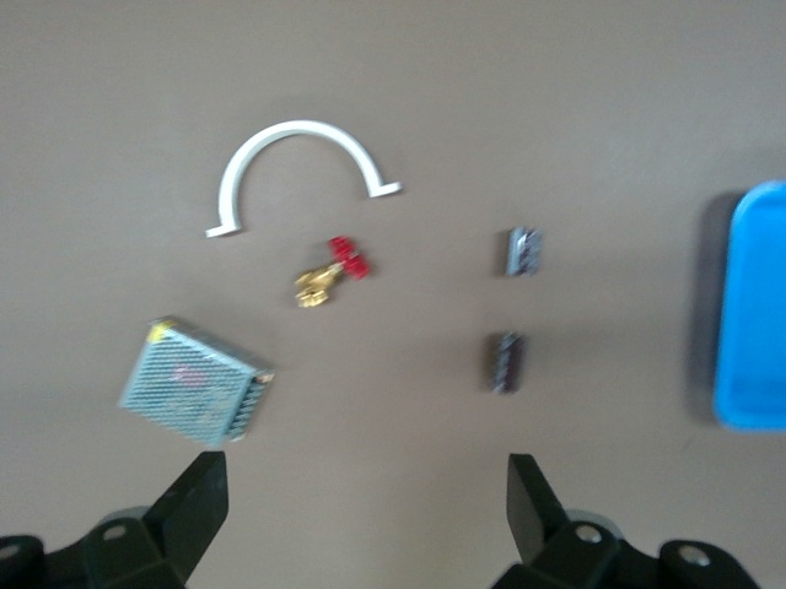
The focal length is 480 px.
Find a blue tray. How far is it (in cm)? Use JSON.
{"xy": [752, 355], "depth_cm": 53.5}
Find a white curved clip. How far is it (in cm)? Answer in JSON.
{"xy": [292, 128], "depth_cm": 48.1}
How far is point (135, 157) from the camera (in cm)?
49.6
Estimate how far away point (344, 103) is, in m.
0.491
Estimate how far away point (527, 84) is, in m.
0.491
